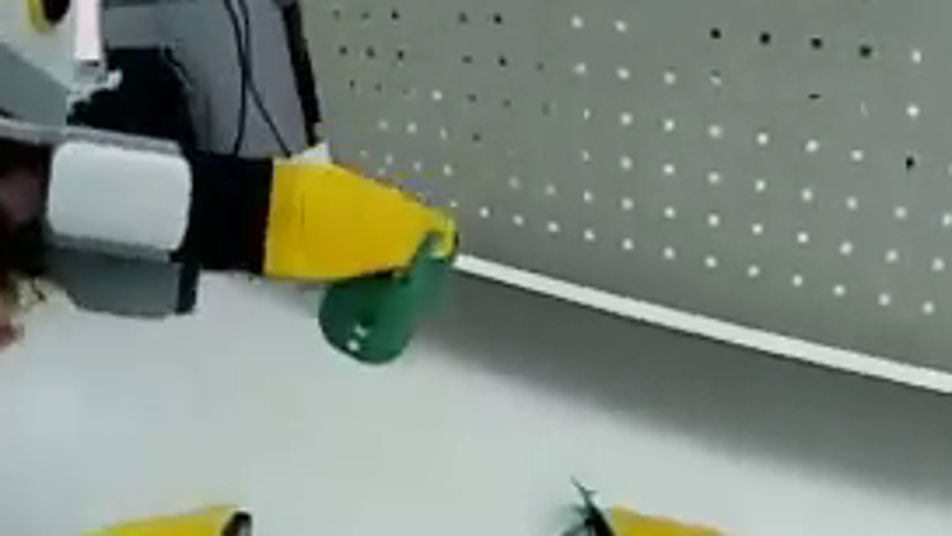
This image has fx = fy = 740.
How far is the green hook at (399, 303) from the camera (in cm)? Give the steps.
Real size ≈ 3.4 cm
Endpoints: (325, 342), (447, 279)
Size in the image = sqrt((447 - 325)^2 + (342 - 279)^2) = 137 px
Distance = focal length * real size / size in the image = 740 * 3.4 / 137 = 18.4 cm
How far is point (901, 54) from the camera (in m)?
0.277
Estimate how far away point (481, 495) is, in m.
0.327
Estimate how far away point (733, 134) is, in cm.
35.1
